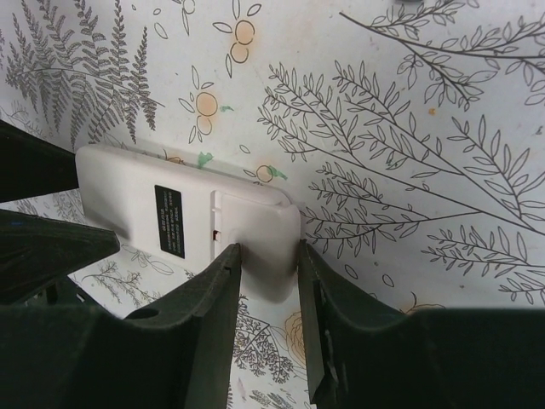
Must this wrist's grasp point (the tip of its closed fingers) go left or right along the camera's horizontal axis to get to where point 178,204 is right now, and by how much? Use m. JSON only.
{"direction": "left", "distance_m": 0.044}

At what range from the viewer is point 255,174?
0.15 m

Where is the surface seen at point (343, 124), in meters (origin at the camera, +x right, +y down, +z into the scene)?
(0.027, -0.031, 0.126)

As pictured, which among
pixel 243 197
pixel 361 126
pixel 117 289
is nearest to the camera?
pixel 361 126

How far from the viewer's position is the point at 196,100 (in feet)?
0.52

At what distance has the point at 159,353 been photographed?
1.91 inches

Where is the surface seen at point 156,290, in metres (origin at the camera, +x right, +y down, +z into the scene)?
(-0.079, 0.056, 0.227)

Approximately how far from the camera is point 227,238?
154mm

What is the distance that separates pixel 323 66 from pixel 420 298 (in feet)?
0.32

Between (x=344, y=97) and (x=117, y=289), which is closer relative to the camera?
(x=344, y=97)

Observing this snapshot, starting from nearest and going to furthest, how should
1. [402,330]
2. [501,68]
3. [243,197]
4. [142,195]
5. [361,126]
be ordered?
[402,330] < [501,68] < [361,126] < [243,197] < [142,195]

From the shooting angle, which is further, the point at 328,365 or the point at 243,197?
the point at 243,197

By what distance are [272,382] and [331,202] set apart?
4.72 inches

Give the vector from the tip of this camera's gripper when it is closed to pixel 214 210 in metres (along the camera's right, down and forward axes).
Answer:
(-0.025, -0.018, 0.002)

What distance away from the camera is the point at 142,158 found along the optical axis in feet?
0.57

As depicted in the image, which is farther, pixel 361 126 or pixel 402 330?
pixel 361 126

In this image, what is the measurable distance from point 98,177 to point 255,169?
93 millimetres

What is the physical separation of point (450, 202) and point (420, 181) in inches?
0.48

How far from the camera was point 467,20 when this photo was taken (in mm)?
97

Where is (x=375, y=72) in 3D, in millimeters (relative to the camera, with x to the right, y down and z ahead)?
(35, -46, 114)

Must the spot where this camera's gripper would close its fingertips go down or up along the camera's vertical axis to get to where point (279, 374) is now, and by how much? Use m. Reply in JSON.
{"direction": "down", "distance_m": 0.075}

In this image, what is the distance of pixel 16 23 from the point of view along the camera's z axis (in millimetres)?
214

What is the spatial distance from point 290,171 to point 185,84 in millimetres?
67

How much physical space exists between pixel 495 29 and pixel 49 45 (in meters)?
0.23

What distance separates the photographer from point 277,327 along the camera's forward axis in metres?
0.18

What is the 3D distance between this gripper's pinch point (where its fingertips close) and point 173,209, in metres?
0.05

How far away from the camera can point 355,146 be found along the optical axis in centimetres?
12.6
